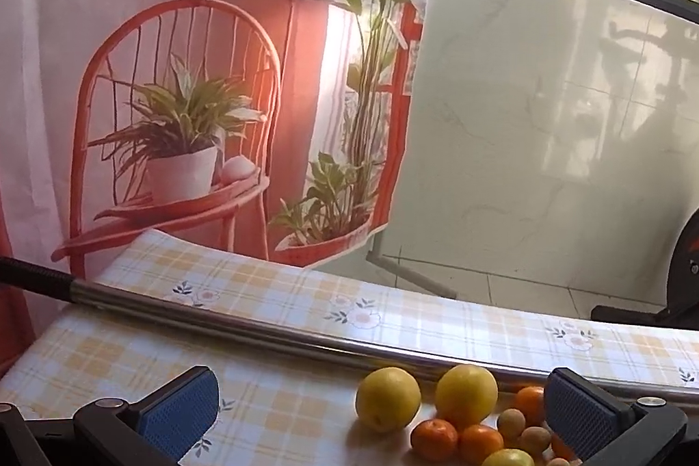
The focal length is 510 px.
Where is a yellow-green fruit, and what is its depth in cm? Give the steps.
Pixel: (386, 402)
Endpoints: (355, 400), (420, 400)
Size in pixels = 420 - 355 = 65 px
Actual size ~ 5.6 cm
Depth = focal length * actual size / size in pixels = 510 * 5.6 / 65 = 43.9 cm
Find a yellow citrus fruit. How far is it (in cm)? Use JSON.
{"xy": [466, 395], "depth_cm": 43.2}
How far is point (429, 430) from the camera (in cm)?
40.5
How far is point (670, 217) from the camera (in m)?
1.533
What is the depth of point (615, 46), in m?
1.315
